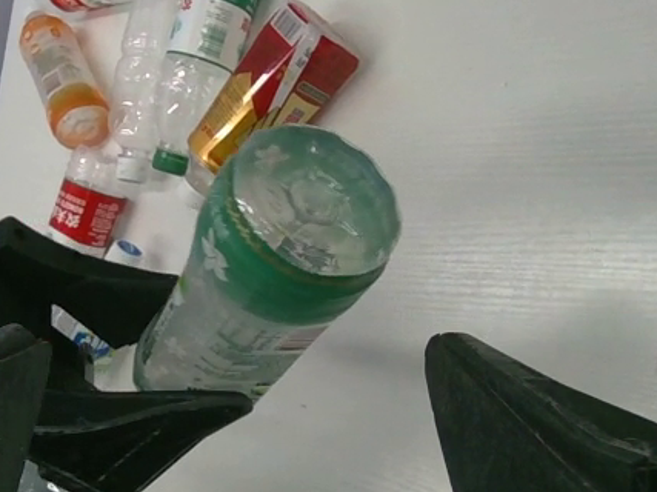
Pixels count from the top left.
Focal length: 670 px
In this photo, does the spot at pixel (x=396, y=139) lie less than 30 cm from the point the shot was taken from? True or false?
False

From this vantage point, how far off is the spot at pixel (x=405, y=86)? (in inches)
It's 19.6 in away.

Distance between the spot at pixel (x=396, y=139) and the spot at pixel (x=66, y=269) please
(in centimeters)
Around 27.1 cm.

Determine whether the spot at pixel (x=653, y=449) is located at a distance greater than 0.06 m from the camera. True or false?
True

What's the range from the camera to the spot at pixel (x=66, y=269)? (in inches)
The depth is 12.1 in.

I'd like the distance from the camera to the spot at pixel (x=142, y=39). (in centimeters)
The depth is 59.3 cm.

